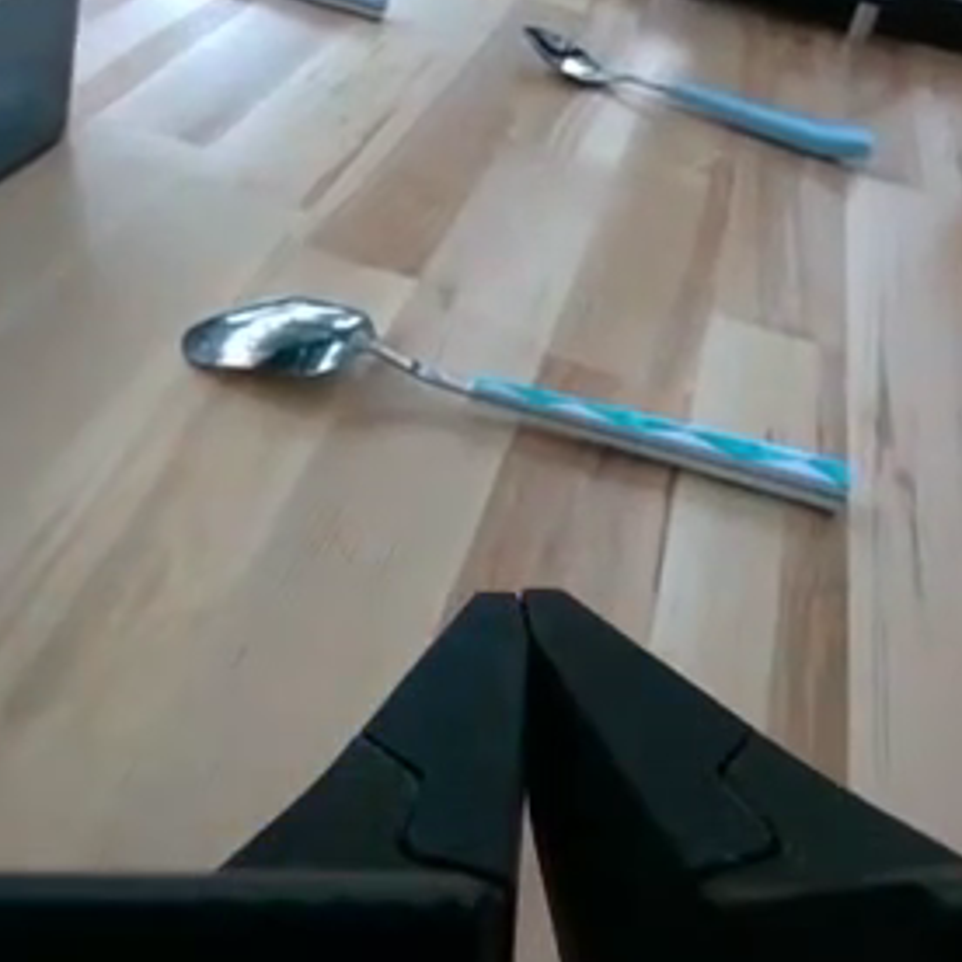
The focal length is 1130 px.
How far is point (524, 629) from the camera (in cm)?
9.4
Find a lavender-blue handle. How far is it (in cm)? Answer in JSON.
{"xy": [785, 472], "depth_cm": 28.5}
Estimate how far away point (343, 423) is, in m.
0.286
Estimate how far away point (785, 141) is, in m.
0.466
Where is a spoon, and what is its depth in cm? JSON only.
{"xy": [291, 336], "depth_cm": 29.7}
